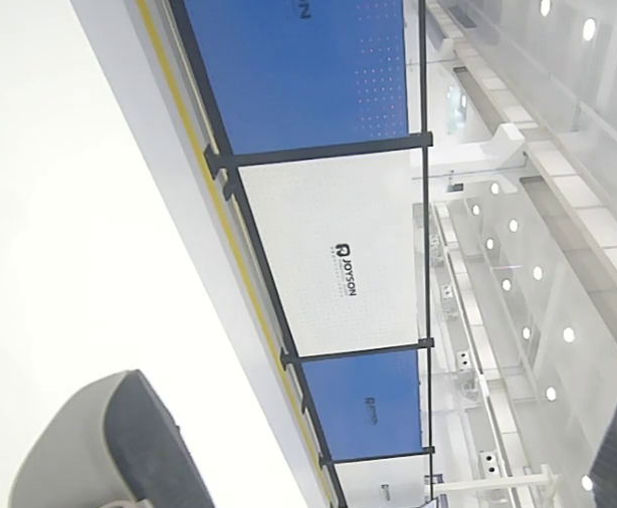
**Question:** Give the depth of point (325, 364) relative to the camera.
**Answer:** 9.7 ft

**Question:** Give the depth of point (523, 53) relative to the camera.
**Answer:** 25.2 ft

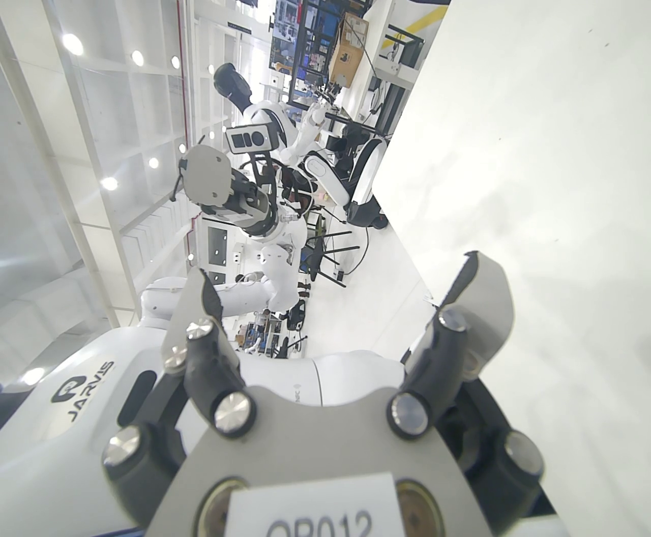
**Question:** Give the depth of point (168, 255) relative to the camera.
**Answer:** 16.1 ft

**Question:** Give the depth of point (207, 64) relative to the camera.
**Answer:** 16.1 ft

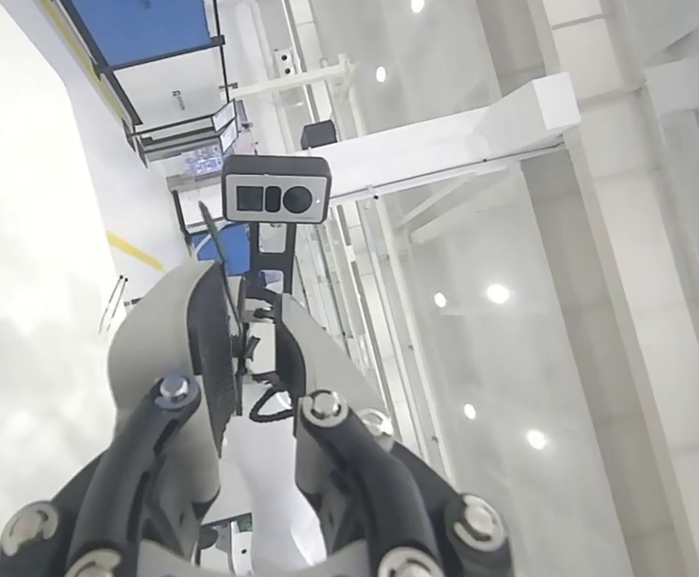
**Question:** Give the depth of point (321, 1) relative to the camera.
**Answer:** 16.6 ft

**Question:** Give the depth of point (519, 139) relative to the camera.
**Answer:** 9.1 ft

